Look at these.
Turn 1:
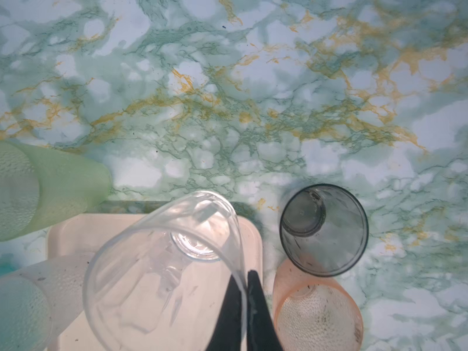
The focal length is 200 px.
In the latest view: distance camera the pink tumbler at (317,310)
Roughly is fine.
9 in
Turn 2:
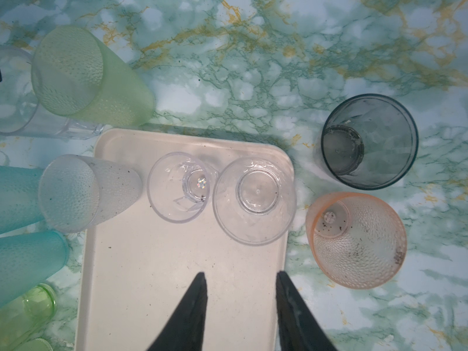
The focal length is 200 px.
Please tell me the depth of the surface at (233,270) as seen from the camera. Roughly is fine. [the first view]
4 in
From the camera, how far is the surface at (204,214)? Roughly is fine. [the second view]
10 in
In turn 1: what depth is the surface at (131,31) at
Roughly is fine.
10 in
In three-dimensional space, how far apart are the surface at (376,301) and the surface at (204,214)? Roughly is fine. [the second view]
9 in
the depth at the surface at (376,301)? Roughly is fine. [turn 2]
9 in
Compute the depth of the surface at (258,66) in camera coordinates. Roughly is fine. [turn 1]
9 in
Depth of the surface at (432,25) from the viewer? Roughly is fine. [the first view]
9 in
